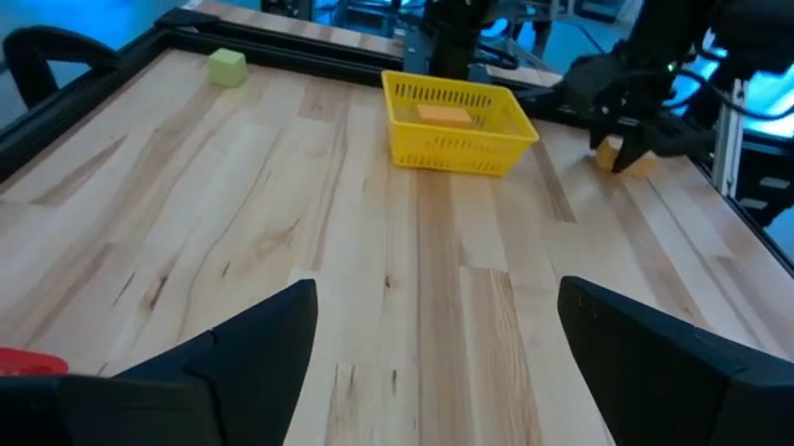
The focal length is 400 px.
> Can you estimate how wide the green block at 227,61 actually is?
4.0 cm.
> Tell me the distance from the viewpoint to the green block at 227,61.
44.9 cm.
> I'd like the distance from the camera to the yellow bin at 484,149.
40.5 cm.
